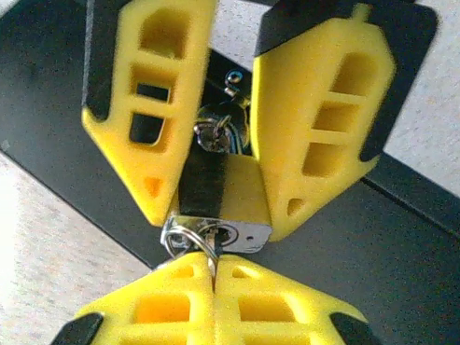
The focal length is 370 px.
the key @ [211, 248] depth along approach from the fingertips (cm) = 0.6
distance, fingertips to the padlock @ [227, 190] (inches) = 0.9
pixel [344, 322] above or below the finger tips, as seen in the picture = below
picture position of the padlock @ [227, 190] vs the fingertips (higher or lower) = higher
